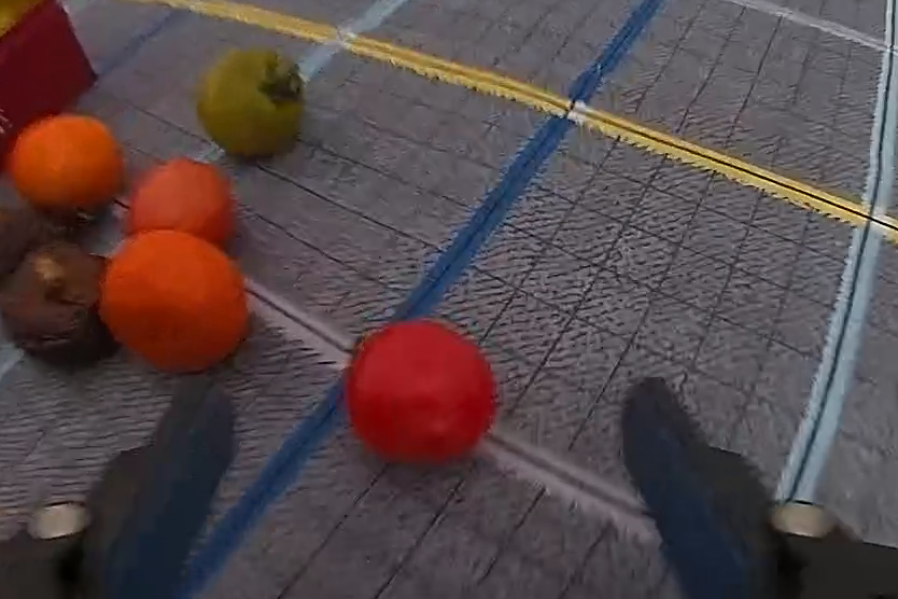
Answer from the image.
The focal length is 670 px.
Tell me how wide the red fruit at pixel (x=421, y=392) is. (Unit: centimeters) 3.0 cm
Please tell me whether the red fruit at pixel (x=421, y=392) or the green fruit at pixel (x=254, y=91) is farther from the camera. The green fruit
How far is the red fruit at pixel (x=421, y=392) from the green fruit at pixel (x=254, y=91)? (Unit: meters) 0.118 m
